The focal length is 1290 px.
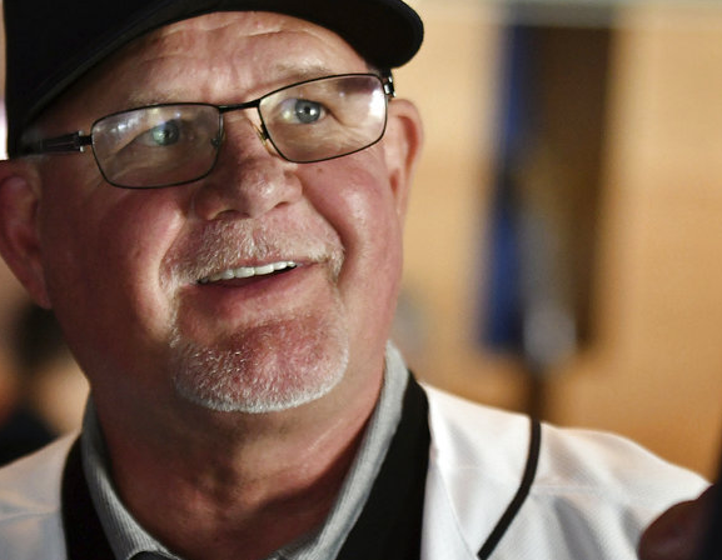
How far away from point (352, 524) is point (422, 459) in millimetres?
117

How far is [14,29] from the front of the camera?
1.45 m

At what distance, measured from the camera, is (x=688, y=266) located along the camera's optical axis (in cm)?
634

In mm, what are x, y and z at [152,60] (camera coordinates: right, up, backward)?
(-223, 234, -1381)

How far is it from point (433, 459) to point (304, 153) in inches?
14.0

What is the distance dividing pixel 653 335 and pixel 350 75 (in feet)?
16.8

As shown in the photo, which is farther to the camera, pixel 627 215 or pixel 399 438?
pixel 627 215

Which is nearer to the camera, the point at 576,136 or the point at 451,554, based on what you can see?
the point at 451,554

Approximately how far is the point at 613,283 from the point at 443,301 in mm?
841

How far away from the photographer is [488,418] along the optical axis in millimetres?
1497

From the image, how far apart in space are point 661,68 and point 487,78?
2.74 ft

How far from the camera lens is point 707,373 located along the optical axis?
638 cm

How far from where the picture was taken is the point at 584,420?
6.28 meters

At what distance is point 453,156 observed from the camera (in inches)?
242

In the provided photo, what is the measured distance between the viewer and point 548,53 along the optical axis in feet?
20.2

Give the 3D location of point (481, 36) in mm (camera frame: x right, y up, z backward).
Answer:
(567, 1149, -6105)

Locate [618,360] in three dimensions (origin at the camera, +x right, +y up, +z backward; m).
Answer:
(1.25, -0.39, -6.27)

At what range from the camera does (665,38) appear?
610 centimetres

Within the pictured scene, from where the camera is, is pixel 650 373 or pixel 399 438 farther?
pixel 650 373

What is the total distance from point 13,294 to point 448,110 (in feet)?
7.15

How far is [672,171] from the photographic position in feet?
20.6
